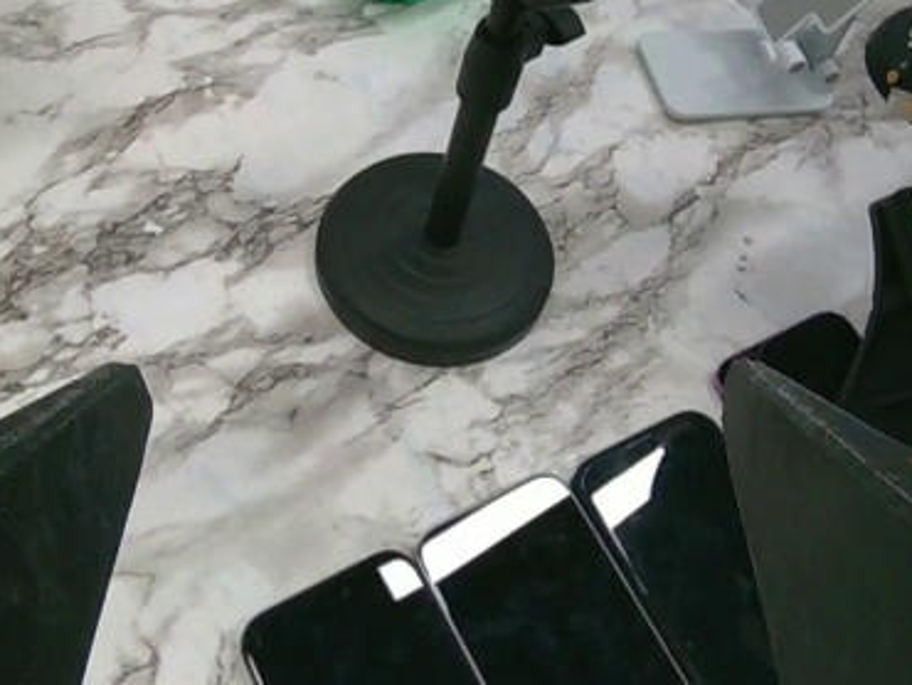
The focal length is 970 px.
### Compared with the jaws, is the phone stand @ (435, 250) on the left or the right?
Left.

### How far must you still advance to be level with the phone stand @ (435, 250)?
20.8 cm.

